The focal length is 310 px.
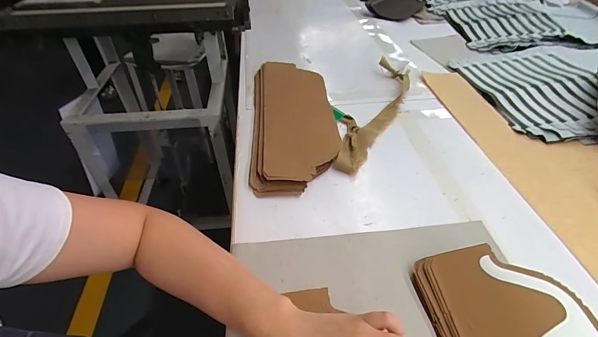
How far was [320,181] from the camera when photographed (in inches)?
20.31

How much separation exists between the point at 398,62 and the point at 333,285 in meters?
0.682

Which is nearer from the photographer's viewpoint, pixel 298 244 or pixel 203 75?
pixel 298 244

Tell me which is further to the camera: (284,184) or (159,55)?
(159,55)

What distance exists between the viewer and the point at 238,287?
0.331m

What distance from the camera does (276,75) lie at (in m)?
0.743

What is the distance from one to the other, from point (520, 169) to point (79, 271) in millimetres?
654

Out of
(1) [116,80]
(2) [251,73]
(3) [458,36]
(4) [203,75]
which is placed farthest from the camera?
(4) [203,75]

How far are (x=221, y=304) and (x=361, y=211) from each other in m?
0.240

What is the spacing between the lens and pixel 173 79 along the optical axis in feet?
5.056

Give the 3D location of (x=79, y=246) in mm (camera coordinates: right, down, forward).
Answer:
(-213, 75, 301)

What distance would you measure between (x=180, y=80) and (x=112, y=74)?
2.832ft

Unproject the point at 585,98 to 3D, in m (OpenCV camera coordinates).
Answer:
(0.597, -0.145, 0.646)

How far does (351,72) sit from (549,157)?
0.654m

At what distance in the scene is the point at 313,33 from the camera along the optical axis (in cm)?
95.7

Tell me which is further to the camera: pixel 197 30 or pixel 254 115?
pixel 197 30

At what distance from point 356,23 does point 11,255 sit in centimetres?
96.5

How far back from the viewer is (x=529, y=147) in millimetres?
581

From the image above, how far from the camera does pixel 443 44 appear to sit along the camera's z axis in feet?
3.140

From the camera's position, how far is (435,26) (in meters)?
1.020

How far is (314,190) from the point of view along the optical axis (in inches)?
19.80

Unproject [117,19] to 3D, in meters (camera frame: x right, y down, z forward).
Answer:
(-0.437, -0.357, 0.748)

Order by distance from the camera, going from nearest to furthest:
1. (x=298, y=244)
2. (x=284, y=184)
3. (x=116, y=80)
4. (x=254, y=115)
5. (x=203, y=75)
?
(x=298, y=244) → (x=284, y=184) → (x=254, y=115) → (x=116, y=80) → (x=203, y=75)
